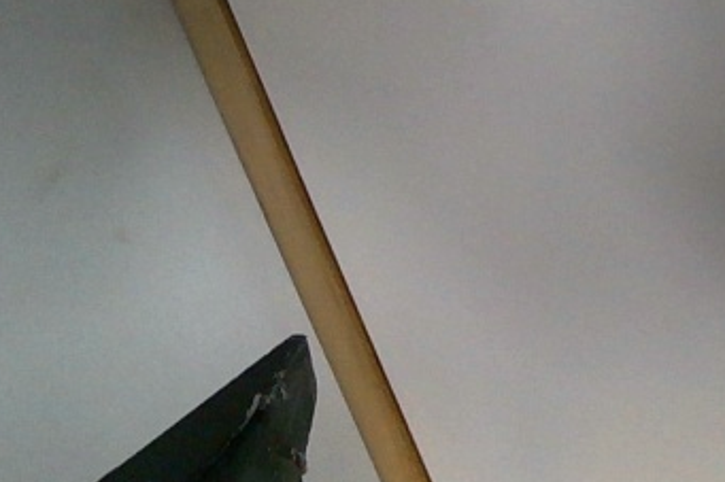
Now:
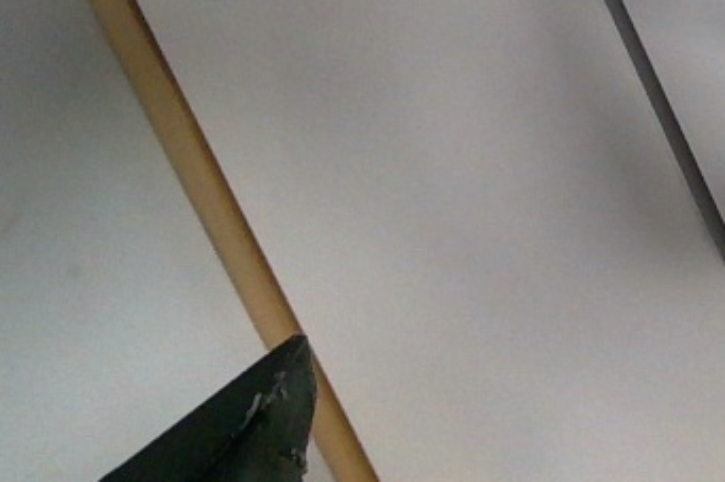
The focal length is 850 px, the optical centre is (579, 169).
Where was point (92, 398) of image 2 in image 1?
[135, 377]
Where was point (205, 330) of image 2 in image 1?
[255, 309]
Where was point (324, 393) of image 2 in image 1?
[378, 385]
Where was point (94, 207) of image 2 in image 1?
[145, 166]
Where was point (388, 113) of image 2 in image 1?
[490, 83]
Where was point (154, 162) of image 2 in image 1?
[208, 122]
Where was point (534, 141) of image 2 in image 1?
[664, 123]
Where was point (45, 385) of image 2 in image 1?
[87, 360]
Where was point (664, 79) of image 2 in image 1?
out of view
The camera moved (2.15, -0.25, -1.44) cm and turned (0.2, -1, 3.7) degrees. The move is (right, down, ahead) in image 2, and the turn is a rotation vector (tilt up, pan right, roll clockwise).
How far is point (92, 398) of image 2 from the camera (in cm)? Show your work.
Same point in image 1: (135, 377)
Lens distortion: small
With the camera's turn undone = (135, 377) rotated by (-0.2, 1, -3.7) degrees = (168, 406)
Parallax in x = 168 − 92 = 76 px
Pixels from centre = 168 − 579 = -411 px
Depth = (focal length × move right − pixels from centre × move ahead) ÷ parallax = (850 × 2.15 − (-411) × (-1.44)) ÷ 76 = (1827.5 − 591.84) ÷ 76 = 1235.66 ÷ 76 = 16.3 cm
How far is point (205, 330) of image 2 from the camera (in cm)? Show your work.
Same point in image 1: (255, 309)
Lens distortion: small
With the camera's turn undone = (255, 309) rotated by (-0.2, 1, -3.7) degrees = (281, 331)
Parallax in x = 281 − 205 = 76 px
Pixels from centre = 281 − 579 = -298 px
Depth = (focal length × move right − pixels from centre × move ahead) ÷ parallax = (850 × 2.15 − (-298) × (-1.44)) ÷ 76 = (1827.5 − 429.12) ÷ 76 = 1398.38 ÷ 76 = 18.4 cm
